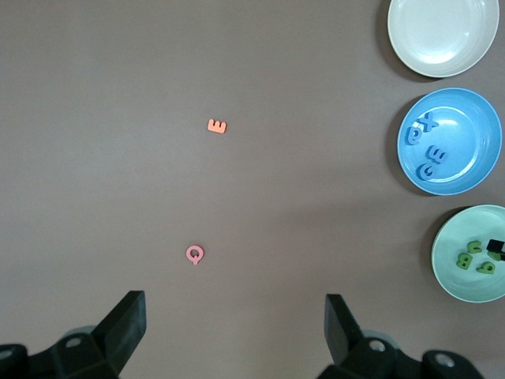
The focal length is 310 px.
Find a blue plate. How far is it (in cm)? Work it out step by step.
Location: (450, 136)
Endpoints: (449, 88), (449, 194)
Span in pixels = 194 - 88 = 106 px
Real span: about 19.6 cm
Depth = focal length * real span / span in pixels = 310 * 19.6 / 106 = 57.3 cm
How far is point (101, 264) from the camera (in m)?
0.606
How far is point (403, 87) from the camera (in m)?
0.575
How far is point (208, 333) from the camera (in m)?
0.628
